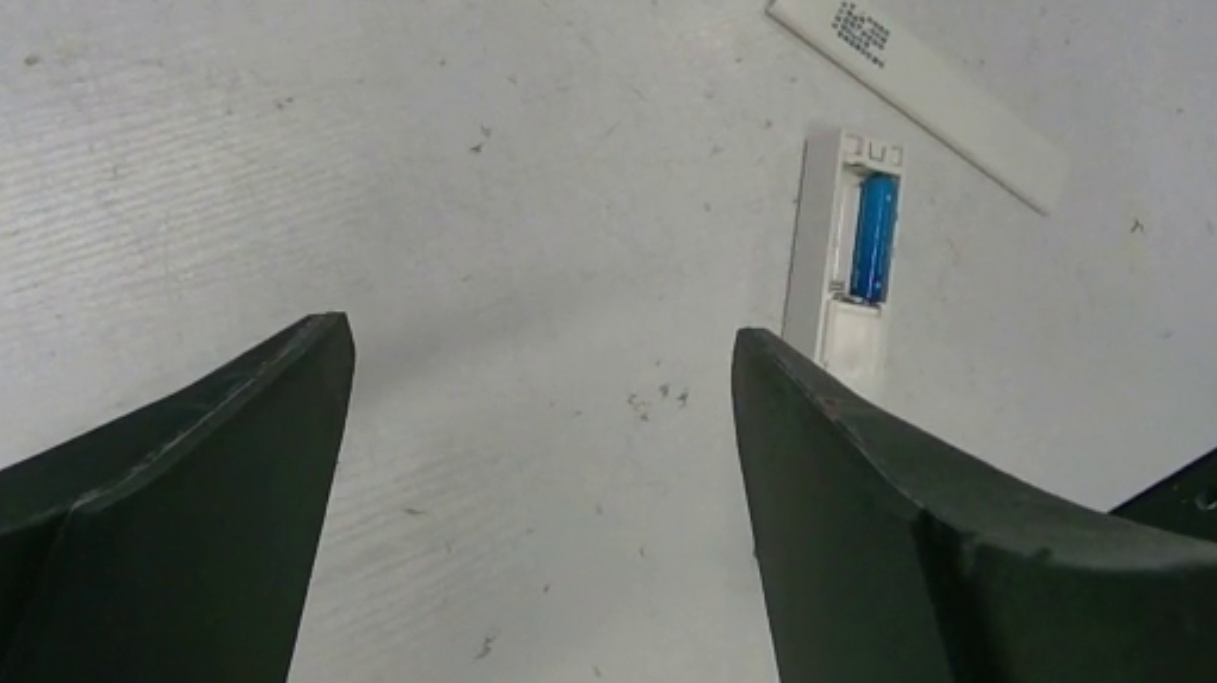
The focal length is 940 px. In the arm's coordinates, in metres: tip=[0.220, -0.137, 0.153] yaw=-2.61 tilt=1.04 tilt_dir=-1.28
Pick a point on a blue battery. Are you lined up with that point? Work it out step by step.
Blue battery: pixel (877, 191)
Going straight down, the gripper lands at: (378, 339)
Offset right in the picture ≈ 0.167 m
Offset up in the picture ≈ 0.053 m
Picture right, in the arm's axes = (cos(yaw), sin(yaw)) = (cos(-2.61), sin(-2.61)) = (-0.862, -0.507)
Picture up, in the arm's axes = (-sin(yaw), cos(yaw)) = (0.507, -0.862)
Move = offset right × picture right + offset up × picture up = 0.167 × (-0.862, -0.507) + 0.053 × (0.507, -0.862) = (-0.117, -0.130) m
Goal = tip + move = (0.220, -0.137) + (-0.117, -0.130) = (0.103, -0.267) m
Distance to move = √((-0.117)² + (-0.130)²) = 0.175 m
Lined up (within 0.02 m)? 0.175 ≥ 0.02, so no
